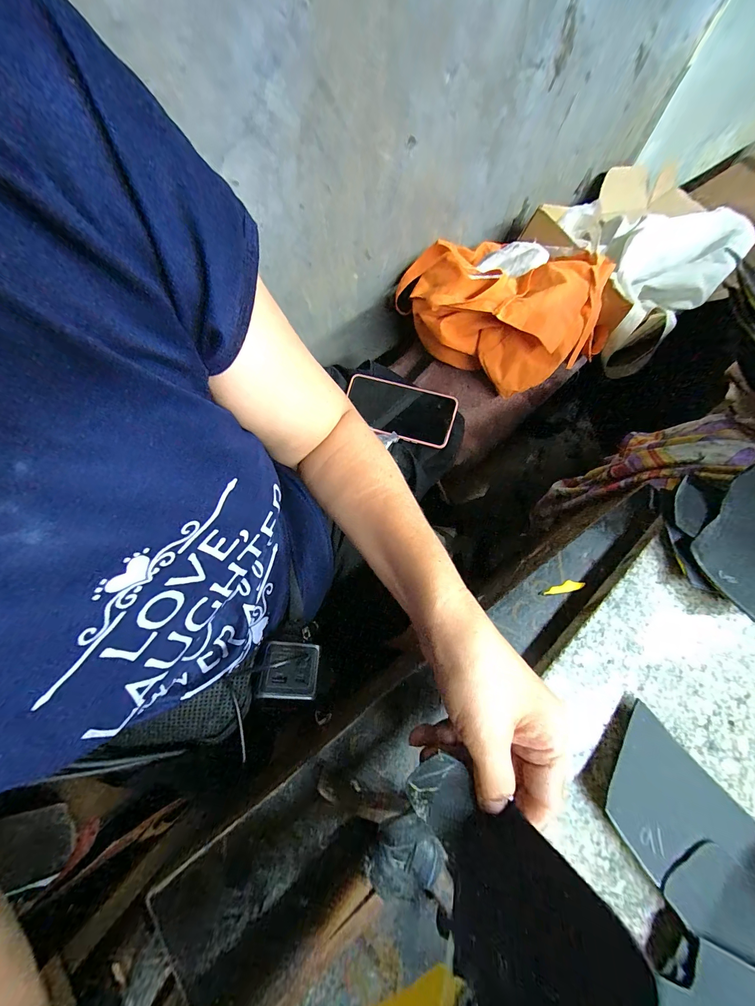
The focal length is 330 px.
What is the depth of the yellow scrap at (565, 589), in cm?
28.4
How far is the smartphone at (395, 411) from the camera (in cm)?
48.8
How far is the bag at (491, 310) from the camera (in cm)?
48.8
